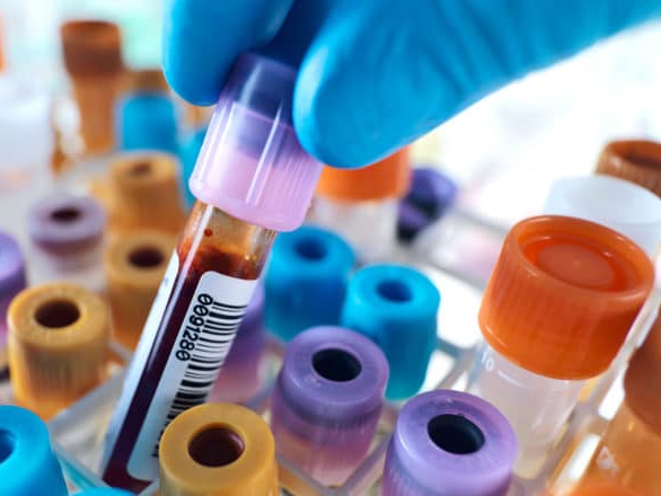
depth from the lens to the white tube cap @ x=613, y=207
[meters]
Around 0.153 m.
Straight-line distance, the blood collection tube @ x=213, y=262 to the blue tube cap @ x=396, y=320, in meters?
Around 0.038 m.
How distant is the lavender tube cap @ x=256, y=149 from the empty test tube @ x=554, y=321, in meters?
Around 0.046 m.
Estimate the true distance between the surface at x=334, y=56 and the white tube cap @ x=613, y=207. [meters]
Around 0.063 m.
